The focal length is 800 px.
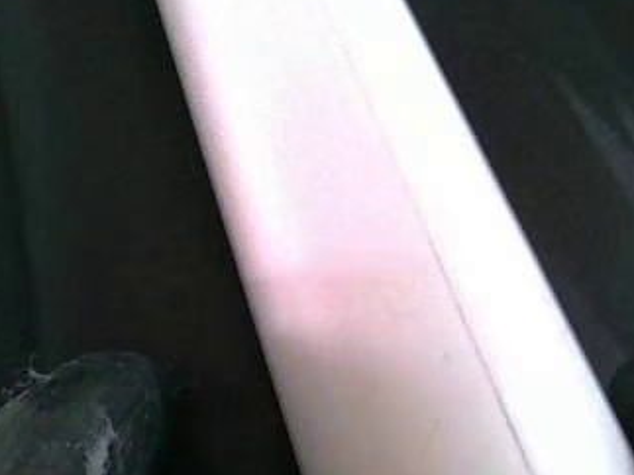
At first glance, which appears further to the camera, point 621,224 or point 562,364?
point 621,224

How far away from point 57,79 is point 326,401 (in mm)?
77

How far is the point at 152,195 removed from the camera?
120mm

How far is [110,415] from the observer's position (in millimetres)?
79

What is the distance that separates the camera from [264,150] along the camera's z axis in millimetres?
98

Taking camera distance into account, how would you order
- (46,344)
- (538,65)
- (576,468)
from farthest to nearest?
1. (538,65)
2. (46,344)
3. (576,468)

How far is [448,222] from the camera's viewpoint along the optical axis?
9.0 cm

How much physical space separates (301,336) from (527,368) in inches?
0.97

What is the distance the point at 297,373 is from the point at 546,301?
3.0cm

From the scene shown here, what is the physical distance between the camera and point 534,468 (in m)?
0.07

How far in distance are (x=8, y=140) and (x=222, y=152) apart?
43 mm

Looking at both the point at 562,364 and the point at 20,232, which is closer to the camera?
the point at 562,364

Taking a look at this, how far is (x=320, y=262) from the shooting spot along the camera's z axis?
89mm

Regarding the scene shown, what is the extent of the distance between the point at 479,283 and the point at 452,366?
1.0 centimetres

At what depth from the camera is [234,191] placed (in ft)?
0.32

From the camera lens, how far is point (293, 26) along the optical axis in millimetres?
105

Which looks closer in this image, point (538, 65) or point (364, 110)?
point (364, 110)

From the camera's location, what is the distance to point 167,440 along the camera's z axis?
9.4cm

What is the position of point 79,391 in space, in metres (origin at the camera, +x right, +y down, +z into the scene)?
(-0.024, 0.015, 0.078)

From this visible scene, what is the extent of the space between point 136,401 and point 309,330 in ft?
0.07

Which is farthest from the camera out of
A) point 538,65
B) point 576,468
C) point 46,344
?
point 538,65

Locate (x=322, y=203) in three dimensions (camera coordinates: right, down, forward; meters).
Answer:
(0.001, -0.004, 0.093)

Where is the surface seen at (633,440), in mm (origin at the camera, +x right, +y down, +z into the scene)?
(35, 23, 86)
